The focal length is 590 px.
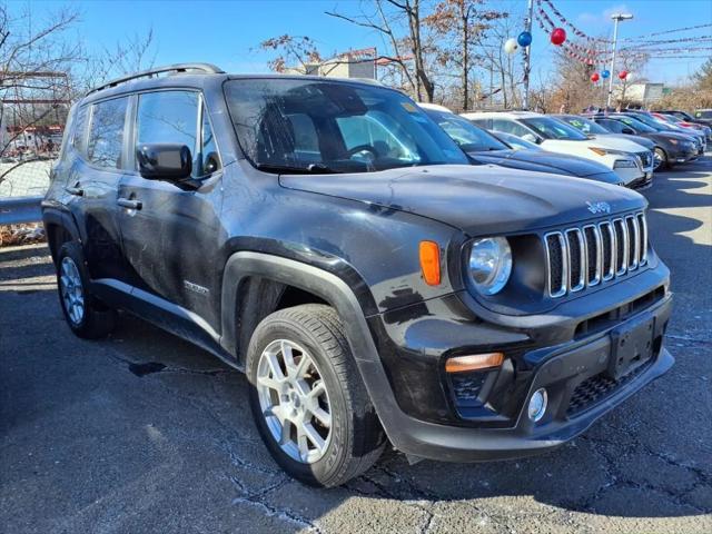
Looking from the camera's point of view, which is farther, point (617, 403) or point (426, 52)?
point (426, 52)

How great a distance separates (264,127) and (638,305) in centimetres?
207

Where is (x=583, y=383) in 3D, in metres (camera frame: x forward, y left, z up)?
(2.45, -0.95, -0.49)

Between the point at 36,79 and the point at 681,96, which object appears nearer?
the point at 36,79

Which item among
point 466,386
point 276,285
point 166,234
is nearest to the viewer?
point 466,386

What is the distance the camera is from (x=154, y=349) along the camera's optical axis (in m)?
4.50

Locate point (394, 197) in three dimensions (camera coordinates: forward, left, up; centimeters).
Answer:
(242, -16, 29)

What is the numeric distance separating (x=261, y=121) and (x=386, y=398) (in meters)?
1.70

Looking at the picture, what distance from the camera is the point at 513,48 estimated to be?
59.8 feet

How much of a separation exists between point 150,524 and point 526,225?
2.01 meters

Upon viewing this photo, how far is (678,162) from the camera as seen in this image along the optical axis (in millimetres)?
17234

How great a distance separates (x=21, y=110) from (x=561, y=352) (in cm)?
864

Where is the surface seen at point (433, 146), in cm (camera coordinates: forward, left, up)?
(379, -50, 78)

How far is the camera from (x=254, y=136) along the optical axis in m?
3.09

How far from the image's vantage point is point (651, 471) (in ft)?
9.23

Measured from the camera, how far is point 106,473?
9.43 ft

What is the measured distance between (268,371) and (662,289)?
198cm

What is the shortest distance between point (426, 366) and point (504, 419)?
1.21 feet

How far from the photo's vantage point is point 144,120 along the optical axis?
374cm

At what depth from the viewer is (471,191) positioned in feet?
8.36

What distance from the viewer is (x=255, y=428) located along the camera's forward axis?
3281 millimetres

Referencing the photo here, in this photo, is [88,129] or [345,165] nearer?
[345,165]

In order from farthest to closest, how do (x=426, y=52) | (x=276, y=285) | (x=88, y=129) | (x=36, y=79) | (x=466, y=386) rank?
(x=426, y=52)
(x=36, y=79)
(x=88, y=129)
(x=276, y=285)
(x=466, y=386)
